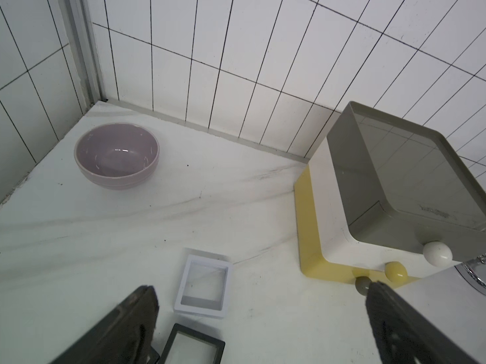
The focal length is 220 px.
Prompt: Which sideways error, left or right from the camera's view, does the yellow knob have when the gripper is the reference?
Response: right

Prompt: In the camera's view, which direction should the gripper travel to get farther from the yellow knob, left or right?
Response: left

